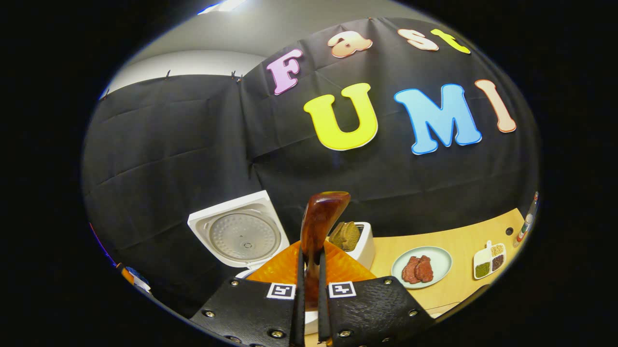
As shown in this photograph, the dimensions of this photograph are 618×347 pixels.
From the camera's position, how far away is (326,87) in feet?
2.12

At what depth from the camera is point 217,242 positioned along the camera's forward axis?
323 millimetres

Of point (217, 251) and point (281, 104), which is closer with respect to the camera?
point (217, 251)

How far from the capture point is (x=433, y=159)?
1.572 ft

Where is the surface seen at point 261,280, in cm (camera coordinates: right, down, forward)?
(-3.1, 7.5, 7.3)

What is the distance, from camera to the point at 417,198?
1.831ft

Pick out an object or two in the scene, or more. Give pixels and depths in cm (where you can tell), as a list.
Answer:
- small divided dish (488, 260)
- wooden spoon (319, 226): 9.8 cm

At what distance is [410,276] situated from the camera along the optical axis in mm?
296

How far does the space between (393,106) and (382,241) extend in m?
0.65

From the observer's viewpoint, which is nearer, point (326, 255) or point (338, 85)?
point (326, 255)

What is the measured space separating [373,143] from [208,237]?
2.311ft

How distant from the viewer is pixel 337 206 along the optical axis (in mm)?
93

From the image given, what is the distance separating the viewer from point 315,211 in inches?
3.68

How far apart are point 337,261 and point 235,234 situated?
1.108 feet

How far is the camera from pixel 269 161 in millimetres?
967

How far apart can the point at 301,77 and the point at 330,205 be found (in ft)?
2.88

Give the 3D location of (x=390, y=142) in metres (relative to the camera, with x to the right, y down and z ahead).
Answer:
(0.334, -0.159, 0.575)

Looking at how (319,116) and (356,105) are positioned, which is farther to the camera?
(319,116)
